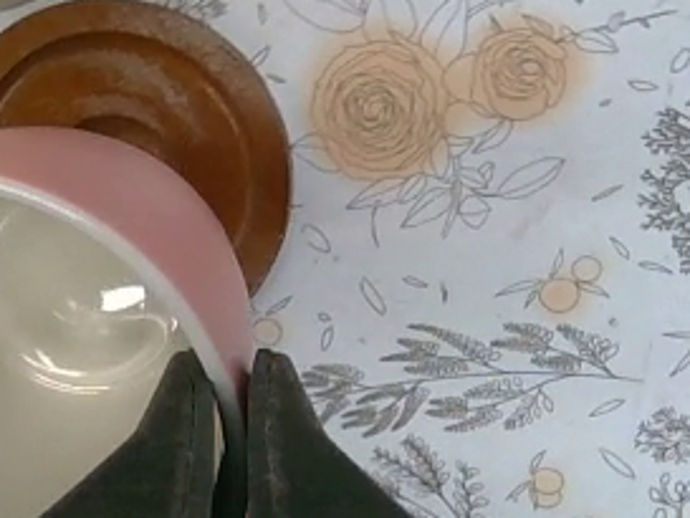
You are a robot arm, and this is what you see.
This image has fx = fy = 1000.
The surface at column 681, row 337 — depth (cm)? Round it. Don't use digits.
Thirty-one centimetres
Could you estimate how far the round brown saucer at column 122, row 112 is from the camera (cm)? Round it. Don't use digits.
Twenty-nine centimetres
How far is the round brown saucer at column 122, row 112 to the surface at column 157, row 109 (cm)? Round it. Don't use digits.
One centimetre
